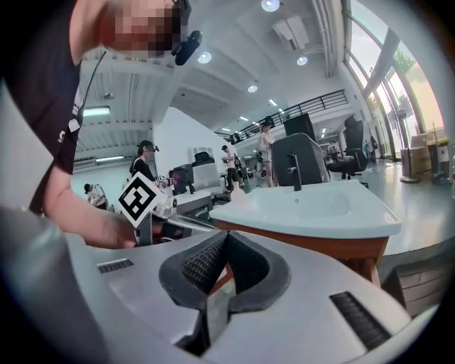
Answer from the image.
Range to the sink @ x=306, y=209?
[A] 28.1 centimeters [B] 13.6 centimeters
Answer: [A]
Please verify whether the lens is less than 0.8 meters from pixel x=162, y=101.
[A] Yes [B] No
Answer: [B]
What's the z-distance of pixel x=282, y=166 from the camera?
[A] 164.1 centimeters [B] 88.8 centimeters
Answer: [B]
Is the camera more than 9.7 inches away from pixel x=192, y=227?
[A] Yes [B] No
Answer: [B]
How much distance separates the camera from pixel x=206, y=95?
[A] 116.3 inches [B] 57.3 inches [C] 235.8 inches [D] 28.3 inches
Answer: [C]
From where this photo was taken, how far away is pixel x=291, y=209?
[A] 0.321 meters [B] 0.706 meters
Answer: [A]
